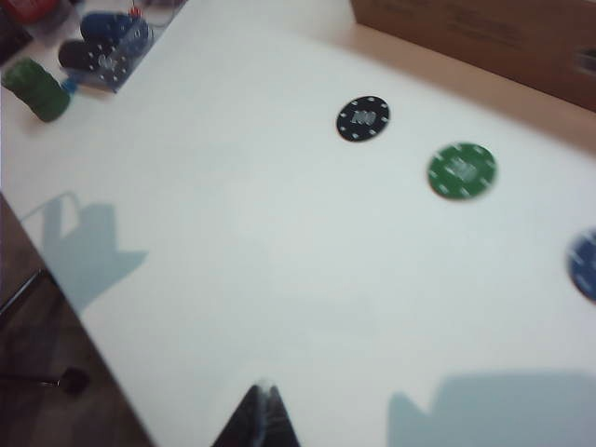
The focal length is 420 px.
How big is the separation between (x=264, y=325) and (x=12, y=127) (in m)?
0.43

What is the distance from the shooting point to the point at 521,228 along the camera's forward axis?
0.760 ft

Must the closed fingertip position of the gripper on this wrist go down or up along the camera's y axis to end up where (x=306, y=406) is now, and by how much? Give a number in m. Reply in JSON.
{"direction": "down", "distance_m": 0.061}

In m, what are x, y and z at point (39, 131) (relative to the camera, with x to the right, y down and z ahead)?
(-0.288, -0.099, 0.465)

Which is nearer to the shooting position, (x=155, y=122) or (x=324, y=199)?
(x=324, y=199)

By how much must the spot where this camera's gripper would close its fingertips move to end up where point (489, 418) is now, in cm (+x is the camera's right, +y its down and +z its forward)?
(9.4, 5.3, 10.0)

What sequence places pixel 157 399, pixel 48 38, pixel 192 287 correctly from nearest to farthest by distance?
pixel 157 399 → pixel 192 287 → pixel 48 38

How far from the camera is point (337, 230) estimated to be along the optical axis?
27.2 centimetres

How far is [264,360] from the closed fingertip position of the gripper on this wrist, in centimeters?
15.8

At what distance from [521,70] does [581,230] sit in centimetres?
10.5

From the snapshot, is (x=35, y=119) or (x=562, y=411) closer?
(x=562, y=411)

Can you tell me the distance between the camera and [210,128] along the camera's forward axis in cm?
36.5

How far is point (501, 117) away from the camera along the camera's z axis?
26.9 centimetres

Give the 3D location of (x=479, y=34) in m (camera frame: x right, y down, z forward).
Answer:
(0.109, -0.116, 0.264)

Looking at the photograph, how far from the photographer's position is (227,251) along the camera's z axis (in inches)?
11.63

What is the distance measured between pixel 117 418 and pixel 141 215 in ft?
3.14

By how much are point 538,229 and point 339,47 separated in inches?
8.61

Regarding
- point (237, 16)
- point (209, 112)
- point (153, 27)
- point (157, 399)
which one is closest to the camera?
point (157, 399)

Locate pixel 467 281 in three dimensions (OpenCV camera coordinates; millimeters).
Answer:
(88, 32, 228)

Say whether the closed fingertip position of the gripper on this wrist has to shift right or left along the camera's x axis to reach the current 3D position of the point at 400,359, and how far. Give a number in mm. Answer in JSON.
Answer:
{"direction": "right", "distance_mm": 60}

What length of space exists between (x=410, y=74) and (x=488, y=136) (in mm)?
82

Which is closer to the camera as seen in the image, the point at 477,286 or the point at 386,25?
the point at 477,286

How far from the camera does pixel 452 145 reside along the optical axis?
0.888ft

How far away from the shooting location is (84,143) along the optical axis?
1.387ft

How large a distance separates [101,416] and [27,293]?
0.48m

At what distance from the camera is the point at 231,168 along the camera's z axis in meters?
0.33

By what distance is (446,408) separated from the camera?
0.20 m
